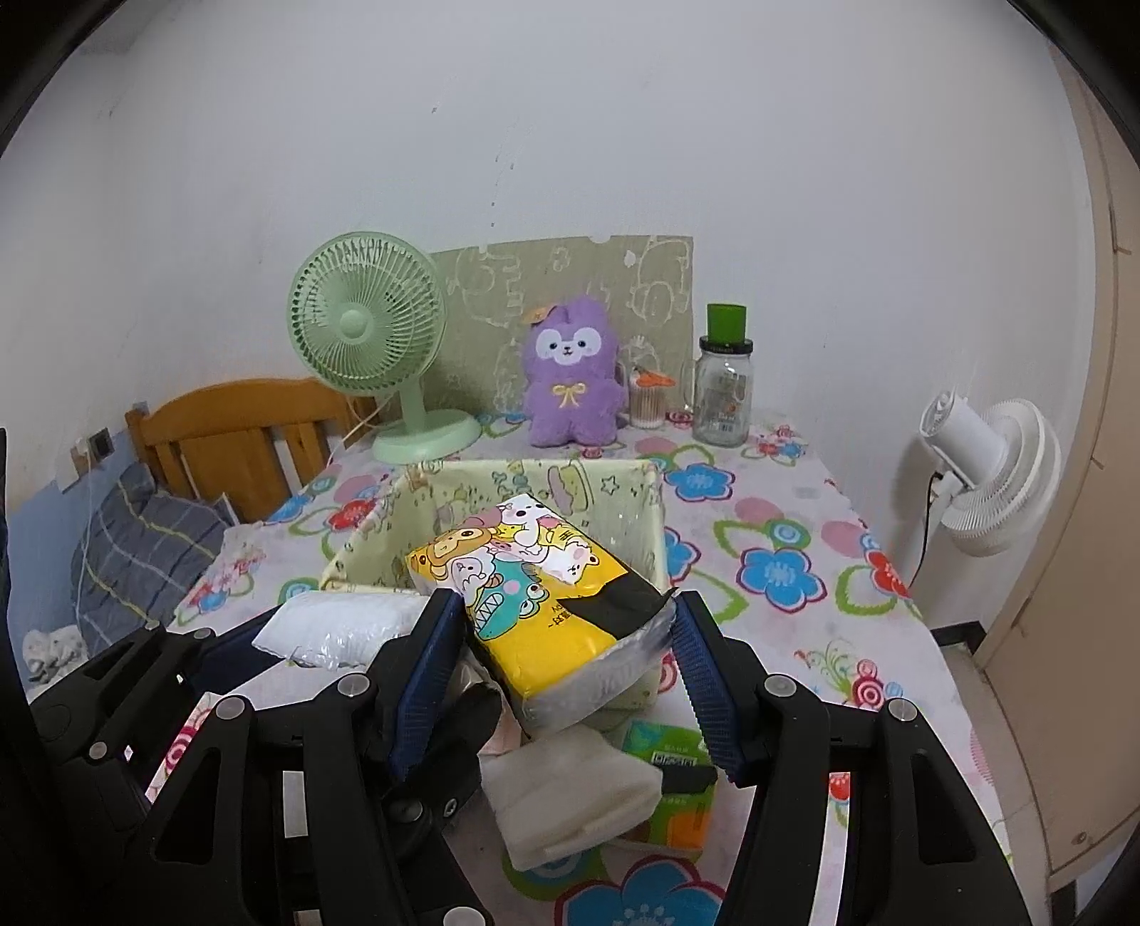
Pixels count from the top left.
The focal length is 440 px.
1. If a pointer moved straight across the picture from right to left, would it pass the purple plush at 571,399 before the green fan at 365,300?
yes
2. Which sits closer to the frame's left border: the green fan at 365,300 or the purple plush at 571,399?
the green fan
